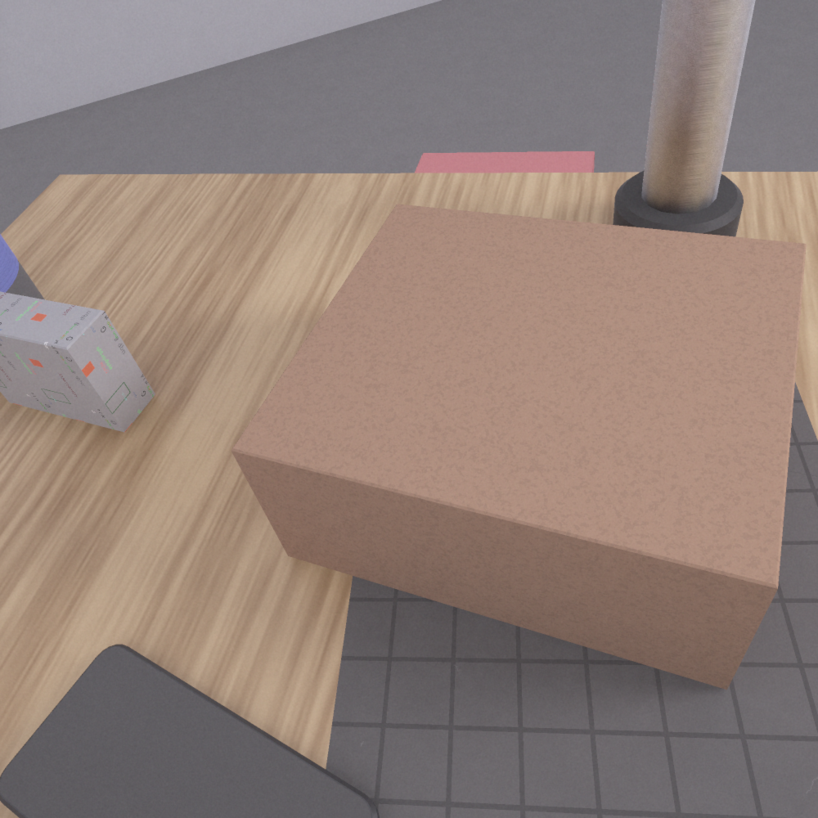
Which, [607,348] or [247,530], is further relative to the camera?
[247,530]

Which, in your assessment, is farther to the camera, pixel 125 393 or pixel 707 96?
pixel 125 393

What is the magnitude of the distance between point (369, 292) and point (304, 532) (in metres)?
0.11

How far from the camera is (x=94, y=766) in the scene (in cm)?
27.8

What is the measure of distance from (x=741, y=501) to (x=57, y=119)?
300.6 centimetres

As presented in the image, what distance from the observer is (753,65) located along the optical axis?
84.24 inches

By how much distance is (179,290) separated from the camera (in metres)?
0.49

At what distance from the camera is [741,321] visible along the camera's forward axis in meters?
0.28

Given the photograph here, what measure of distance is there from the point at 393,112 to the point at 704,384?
223.3cm

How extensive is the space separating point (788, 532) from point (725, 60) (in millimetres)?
226

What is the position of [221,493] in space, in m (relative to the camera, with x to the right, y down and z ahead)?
(-0.097, 0.044, 0.369)

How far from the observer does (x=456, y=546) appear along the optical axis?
0.27m

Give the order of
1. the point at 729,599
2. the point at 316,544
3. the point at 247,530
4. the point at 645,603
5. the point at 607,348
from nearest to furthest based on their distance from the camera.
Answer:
the point at 729,599
the point at 645,603
the point at 607,348
the point at 316,544
the point at 247,530

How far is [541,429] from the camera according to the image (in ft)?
0.85

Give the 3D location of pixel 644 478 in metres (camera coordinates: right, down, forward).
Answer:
(0.079, 0.023, 0.240)

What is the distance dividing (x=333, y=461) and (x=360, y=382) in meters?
0.04

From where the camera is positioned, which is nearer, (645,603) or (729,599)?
(729,599)

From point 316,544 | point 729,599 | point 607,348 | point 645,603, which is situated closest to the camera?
point 729,599

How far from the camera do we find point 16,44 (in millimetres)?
2494

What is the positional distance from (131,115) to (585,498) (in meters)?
2.78

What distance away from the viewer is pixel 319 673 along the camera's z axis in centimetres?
29.8

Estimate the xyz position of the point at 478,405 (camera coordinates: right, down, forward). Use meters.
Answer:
(0.027, -0.001, 0.272)

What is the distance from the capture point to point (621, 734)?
0.871 ft
